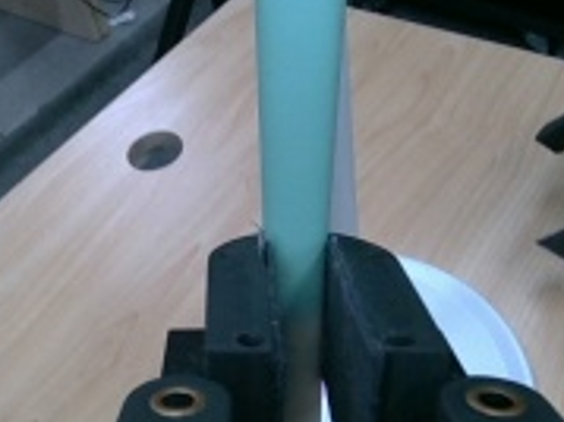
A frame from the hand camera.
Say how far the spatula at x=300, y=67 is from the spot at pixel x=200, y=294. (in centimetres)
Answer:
40.6 centimetres
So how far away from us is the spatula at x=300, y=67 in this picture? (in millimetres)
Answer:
83 millimetres
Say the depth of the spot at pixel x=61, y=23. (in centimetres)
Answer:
176.9 centimetres
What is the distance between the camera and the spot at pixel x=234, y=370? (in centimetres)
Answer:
7.5 centimetres
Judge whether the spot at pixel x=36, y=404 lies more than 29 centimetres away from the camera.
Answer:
Yes
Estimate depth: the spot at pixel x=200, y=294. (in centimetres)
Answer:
47.7 centimetres
